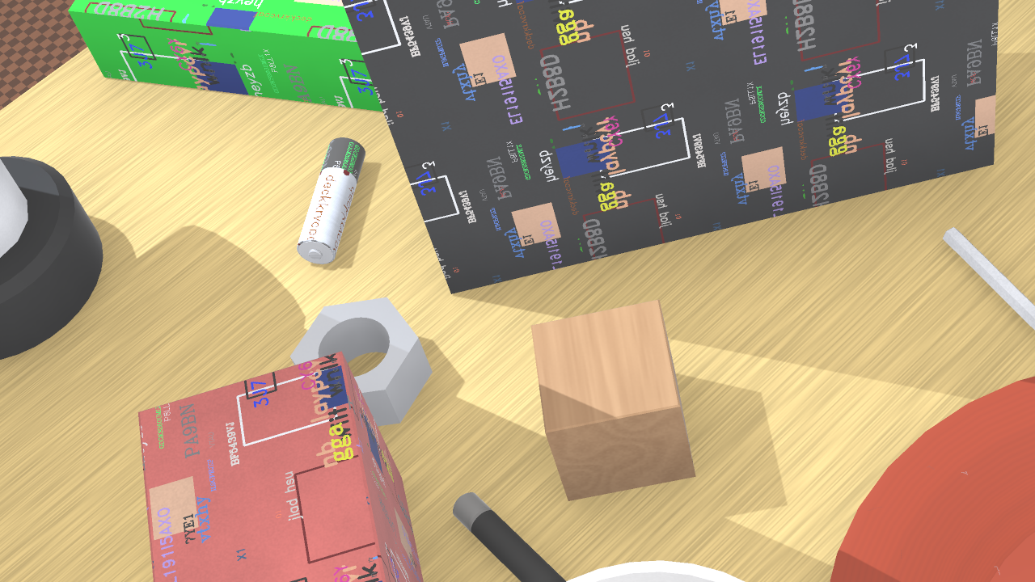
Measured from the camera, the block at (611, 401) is 515mm away.
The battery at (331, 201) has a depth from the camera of 627mm.
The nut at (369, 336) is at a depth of 590mm.
